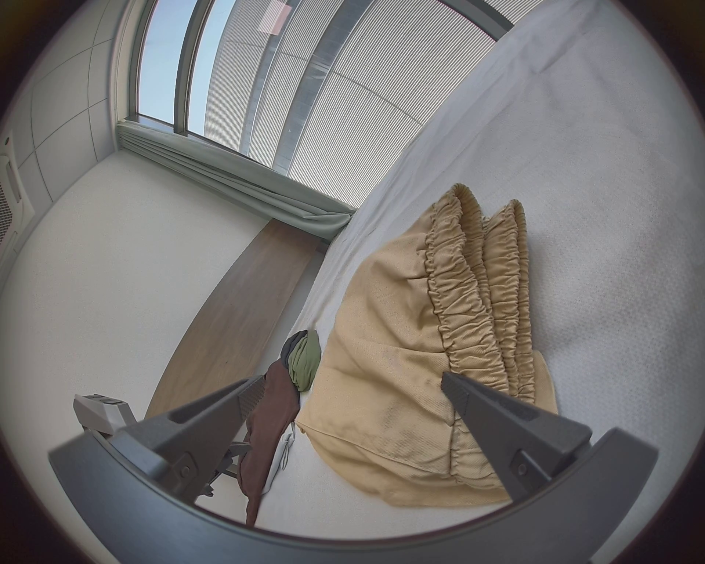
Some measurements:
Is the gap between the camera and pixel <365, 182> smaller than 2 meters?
Yes.
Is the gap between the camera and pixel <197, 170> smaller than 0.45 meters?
No.
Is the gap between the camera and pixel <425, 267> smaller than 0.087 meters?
No.
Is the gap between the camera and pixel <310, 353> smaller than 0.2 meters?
No.
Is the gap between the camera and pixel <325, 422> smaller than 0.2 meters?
Yes.
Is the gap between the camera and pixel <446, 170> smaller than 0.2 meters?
No.
